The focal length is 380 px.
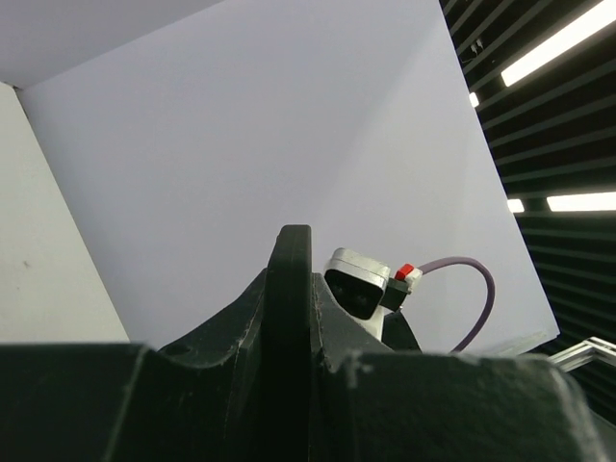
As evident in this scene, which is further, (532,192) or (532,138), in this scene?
(532,192)

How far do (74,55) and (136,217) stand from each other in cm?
35.9

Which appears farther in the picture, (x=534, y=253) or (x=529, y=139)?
(x=534, y=253)

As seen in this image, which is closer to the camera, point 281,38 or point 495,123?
point 281,38

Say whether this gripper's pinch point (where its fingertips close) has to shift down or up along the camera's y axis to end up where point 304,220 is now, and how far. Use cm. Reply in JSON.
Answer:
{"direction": "up", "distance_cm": 5.0}

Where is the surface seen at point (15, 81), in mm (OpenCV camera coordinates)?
(-608, -323, 785)

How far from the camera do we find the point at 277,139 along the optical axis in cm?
85.2

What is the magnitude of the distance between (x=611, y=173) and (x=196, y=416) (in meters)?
2.754

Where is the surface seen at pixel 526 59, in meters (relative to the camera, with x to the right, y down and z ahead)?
(1.369, -1.096, 2.327)

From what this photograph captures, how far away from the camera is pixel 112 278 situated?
0.832m

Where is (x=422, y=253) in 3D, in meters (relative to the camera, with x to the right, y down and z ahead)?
(0.274, 0.043, 0.893)

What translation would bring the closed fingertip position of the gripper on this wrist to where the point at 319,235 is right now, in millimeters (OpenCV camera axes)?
(35, -17, 720)

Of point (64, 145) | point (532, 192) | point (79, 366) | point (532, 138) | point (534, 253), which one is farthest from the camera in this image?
point (534, 253)

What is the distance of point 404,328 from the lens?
33.3 centimetres

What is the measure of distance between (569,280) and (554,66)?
1.603 m

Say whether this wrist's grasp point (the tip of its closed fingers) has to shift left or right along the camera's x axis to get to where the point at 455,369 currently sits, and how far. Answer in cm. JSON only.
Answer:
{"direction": "right", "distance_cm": 1.8}

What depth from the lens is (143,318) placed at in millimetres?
839

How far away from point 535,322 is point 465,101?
0.566m

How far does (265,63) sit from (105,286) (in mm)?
610

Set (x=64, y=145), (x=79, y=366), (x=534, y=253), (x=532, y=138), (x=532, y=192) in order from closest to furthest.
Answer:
(x=79, y=366), (x=64, y=145), (x=532, y=138), (x=532, y=192), (x=534, y=253)

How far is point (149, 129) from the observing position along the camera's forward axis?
0.832m

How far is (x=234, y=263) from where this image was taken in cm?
85.3

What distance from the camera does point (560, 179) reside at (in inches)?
99.63

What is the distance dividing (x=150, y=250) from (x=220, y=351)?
0.833 m

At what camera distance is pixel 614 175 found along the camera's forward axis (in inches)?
83.40

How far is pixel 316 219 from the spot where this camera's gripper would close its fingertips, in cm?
72.0

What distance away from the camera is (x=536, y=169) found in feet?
8.805
